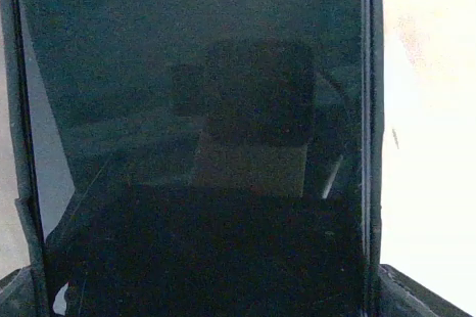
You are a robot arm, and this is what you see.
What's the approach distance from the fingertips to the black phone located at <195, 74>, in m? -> 0.011 m from the fingertips.
